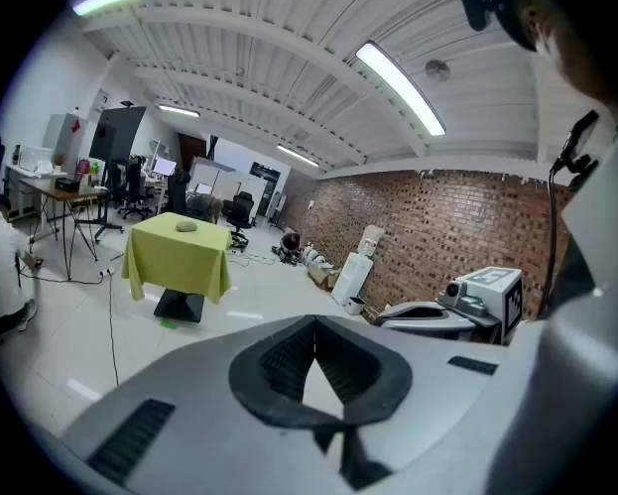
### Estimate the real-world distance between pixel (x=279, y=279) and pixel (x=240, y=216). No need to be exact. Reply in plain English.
Pixel (x=240, y=216) lies at a distance from pixel (x=279, y=279) of about 1.9 metres.

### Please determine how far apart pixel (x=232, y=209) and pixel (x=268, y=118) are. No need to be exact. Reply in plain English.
The estimated distance from pixel (x=268, y=118) to pixel (x=232, y=209) is 2.3 metres.

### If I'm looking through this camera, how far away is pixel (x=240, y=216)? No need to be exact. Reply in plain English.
From the viewpoint of this photo, pixel (x=240, y=216) is 3.3 metres away.

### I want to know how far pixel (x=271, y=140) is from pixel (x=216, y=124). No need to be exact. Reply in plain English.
Straight-line distance, pixel (x=271, y=140) to pixel (x=216, y=124): 1.7 metres.

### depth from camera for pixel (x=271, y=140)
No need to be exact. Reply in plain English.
The range from the camera to pixel (x=271, y=140) is 3.5 metres.

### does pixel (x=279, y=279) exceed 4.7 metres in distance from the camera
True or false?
False

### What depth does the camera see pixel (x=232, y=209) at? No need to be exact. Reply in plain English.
The photo places pixel (x=232, y=209) at a depth of 3.1 metres.

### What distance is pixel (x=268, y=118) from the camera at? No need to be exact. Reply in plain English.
The photo places pixel (x=268, y=118) at a depth of 2.7 metres.

